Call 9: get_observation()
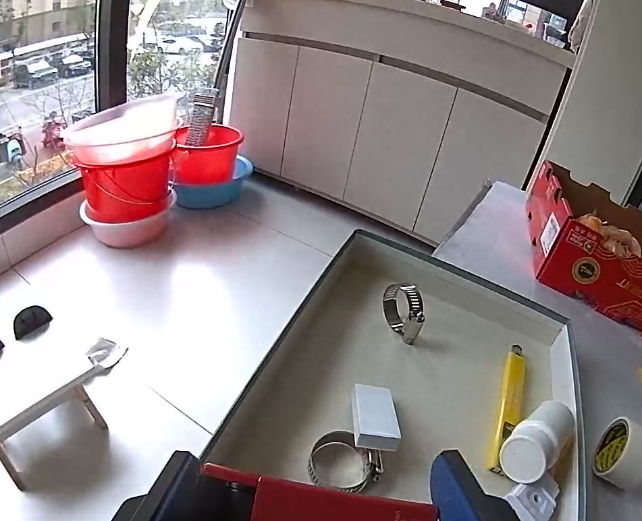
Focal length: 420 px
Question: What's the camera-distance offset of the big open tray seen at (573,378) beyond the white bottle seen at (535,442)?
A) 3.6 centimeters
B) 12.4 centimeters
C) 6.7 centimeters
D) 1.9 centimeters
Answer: C

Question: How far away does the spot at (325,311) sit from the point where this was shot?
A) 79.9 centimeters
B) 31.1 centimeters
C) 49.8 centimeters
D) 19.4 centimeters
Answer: B

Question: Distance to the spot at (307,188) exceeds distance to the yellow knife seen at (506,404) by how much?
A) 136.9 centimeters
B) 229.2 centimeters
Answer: A

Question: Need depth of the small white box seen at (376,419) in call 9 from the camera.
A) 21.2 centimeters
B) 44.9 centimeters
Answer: A

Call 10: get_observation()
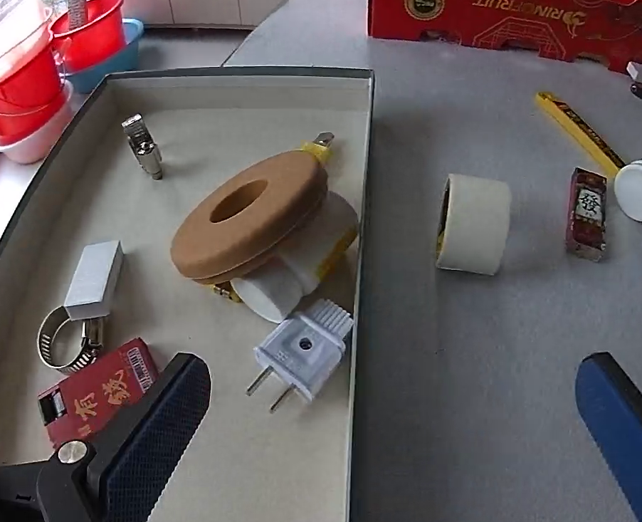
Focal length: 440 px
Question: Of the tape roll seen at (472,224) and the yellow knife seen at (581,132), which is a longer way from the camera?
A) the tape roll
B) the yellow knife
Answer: B

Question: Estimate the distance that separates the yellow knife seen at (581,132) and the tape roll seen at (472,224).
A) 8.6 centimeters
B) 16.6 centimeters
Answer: B

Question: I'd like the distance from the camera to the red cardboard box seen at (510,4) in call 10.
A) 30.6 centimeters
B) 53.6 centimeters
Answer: A

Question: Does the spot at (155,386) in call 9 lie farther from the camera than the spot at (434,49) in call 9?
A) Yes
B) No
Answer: B

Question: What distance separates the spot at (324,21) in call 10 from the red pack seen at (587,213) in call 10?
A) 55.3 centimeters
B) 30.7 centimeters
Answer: B

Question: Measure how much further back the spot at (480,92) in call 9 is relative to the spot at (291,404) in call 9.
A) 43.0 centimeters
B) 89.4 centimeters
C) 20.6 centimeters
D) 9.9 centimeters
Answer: B

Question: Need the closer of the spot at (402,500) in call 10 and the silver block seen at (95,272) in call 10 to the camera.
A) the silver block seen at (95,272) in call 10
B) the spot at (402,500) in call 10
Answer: B

